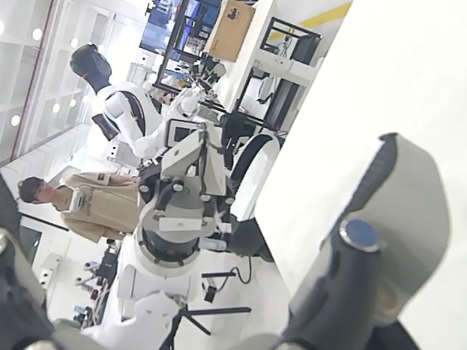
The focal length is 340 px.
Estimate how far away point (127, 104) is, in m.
1.377
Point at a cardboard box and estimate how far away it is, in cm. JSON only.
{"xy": [234, 19], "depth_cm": 186.0}
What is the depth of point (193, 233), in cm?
31.6
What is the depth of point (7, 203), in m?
0.099
